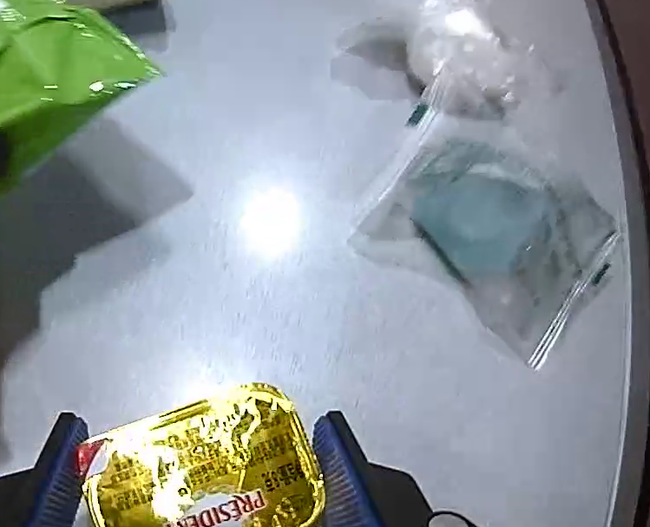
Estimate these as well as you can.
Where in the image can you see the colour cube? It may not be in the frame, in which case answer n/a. n/a
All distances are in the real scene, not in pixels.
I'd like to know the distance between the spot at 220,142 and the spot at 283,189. 2.8 cm
